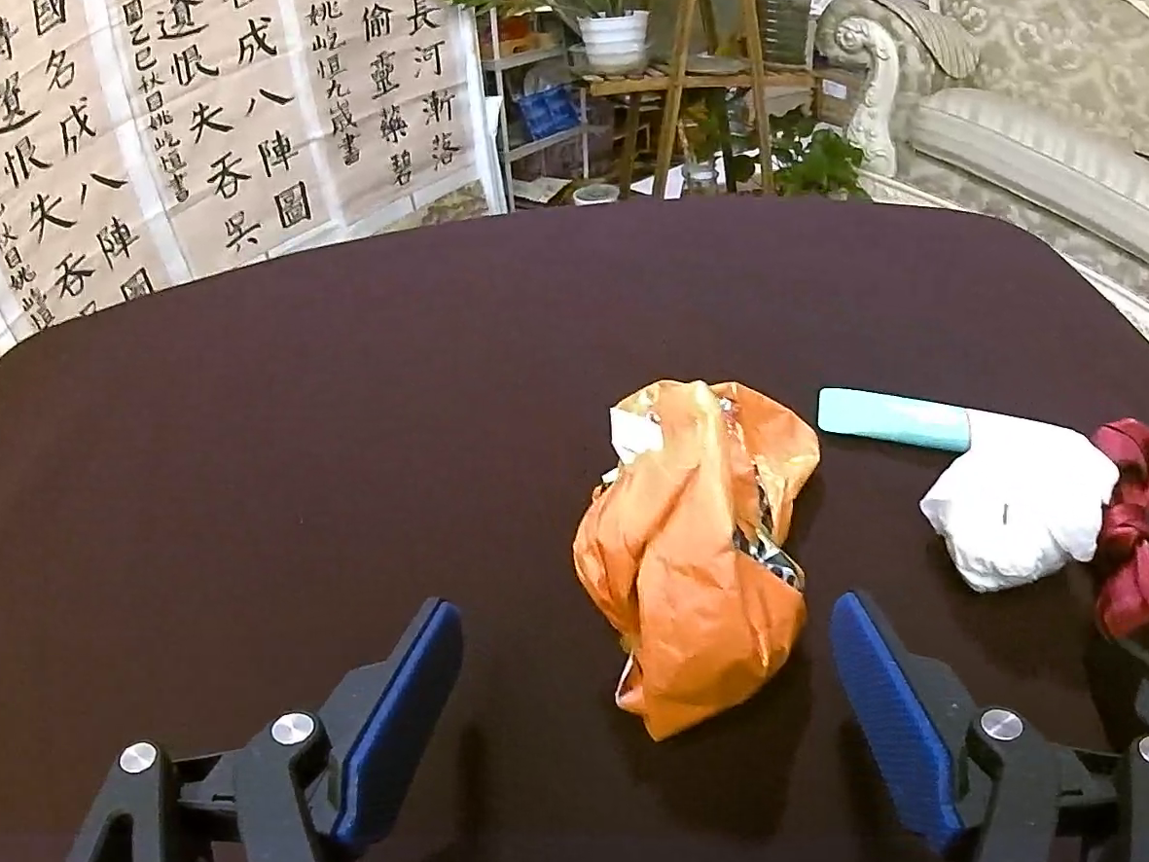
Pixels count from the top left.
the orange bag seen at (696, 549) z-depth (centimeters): 10.1
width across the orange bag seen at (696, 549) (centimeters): 4.8
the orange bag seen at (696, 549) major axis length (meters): 0.070
